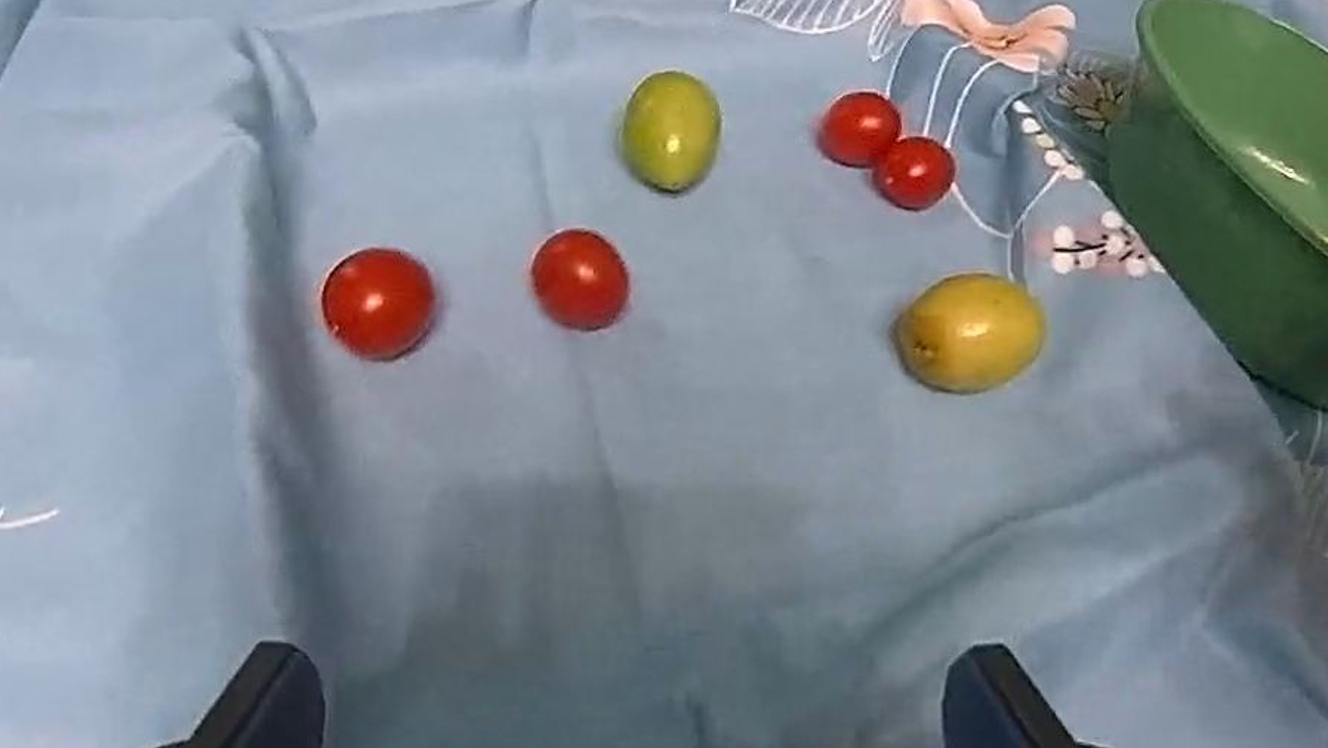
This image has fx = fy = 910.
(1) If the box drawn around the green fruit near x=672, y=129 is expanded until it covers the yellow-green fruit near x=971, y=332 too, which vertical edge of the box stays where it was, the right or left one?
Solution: left
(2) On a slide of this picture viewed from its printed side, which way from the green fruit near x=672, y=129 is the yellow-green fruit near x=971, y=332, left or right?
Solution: right
